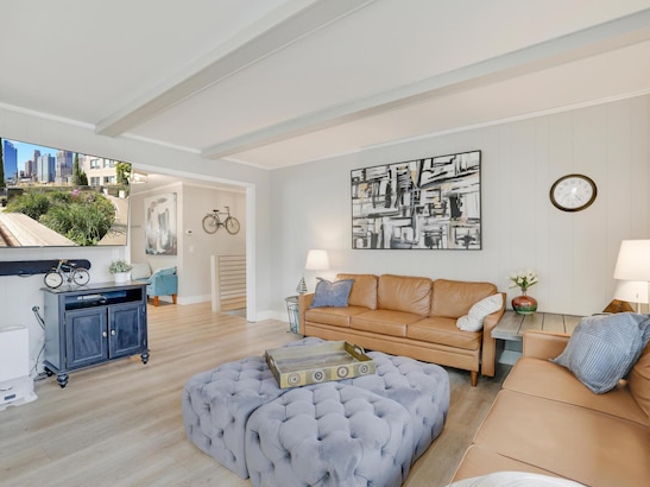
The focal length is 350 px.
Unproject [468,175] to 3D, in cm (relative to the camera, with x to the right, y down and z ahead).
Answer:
(156, -75, 384)

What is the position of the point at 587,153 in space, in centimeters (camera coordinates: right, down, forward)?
(241, -82, 327)

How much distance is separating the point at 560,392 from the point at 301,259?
3970mm

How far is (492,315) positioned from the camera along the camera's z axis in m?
3.15

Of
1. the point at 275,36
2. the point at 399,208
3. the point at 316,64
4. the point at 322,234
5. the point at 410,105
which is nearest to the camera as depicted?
the point at 275,36

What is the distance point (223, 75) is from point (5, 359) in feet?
9.48

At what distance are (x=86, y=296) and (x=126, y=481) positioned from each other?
2124 mm

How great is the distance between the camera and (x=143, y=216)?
8.26 meters

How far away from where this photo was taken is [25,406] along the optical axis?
8.80 ft

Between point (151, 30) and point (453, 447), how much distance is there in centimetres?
314

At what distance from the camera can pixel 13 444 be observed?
7.10 ft

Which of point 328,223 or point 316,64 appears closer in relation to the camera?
point 316,64

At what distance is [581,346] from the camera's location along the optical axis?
6.68 ft

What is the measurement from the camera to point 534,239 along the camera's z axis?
139 inches

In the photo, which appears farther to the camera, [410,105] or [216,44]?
[410,105]

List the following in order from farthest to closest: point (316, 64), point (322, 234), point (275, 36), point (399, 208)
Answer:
1. point (322, 234)
2. point (399, 208)
3. point (316, 64)
4. point (275, 36)

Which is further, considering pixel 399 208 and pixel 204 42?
pixel 399 208

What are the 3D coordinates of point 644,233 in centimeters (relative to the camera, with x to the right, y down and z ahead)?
(271, -9, 303)

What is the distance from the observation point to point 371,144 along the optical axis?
4529 millimetres

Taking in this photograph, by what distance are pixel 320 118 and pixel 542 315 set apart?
282 cm

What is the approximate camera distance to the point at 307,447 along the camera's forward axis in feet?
4.97

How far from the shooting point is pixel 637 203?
120 inches

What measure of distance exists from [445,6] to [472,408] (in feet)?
8.80
